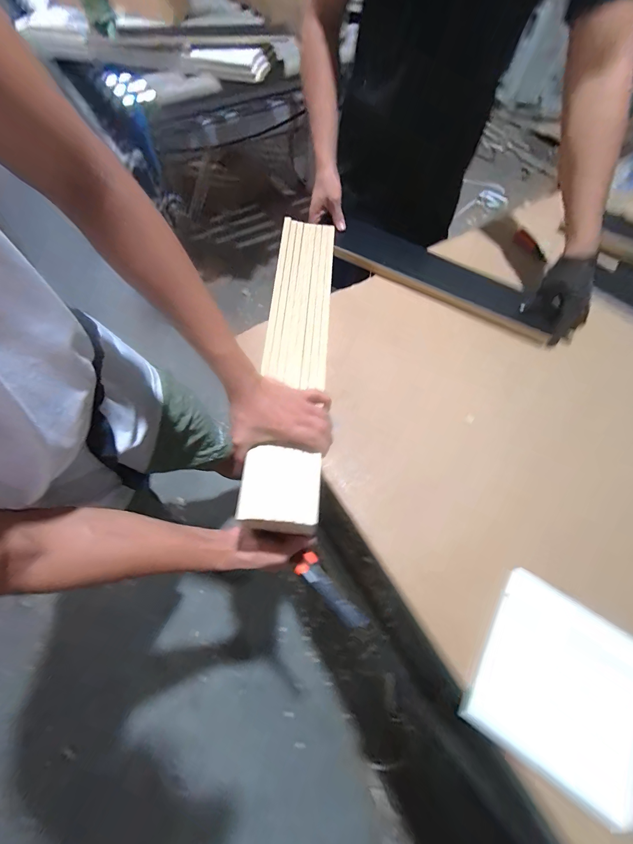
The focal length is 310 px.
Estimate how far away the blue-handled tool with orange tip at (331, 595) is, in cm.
44.8
